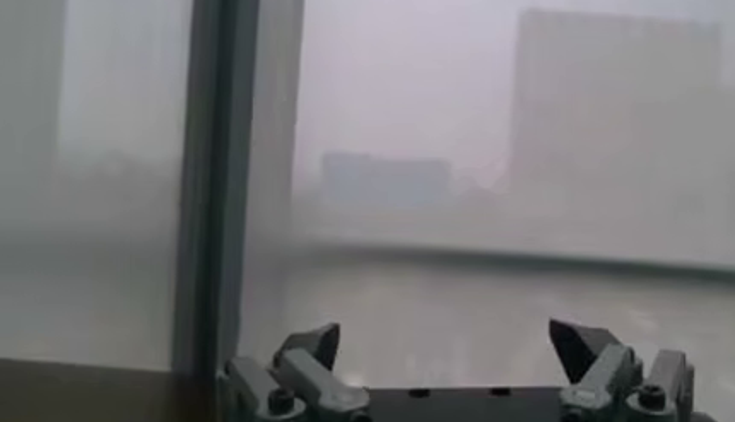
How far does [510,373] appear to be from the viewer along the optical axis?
77.9cm

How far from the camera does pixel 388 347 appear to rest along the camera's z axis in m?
0.811

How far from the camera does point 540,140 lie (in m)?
0.775

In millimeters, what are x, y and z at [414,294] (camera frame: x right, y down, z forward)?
(69, 120, 807)

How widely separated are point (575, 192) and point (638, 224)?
102 millimetres

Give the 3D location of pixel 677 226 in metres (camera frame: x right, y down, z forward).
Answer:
(0.442, 0.022, 0.761)

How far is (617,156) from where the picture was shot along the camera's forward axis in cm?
76.6

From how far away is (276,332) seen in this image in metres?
0.828

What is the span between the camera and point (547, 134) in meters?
0.774

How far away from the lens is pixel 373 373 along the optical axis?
2.633 feet

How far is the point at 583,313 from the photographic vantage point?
771 mm

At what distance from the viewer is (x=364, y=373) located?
0.802 m

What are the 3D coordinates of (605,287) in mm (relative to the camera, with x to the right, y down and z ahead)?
(340, 110, 773)
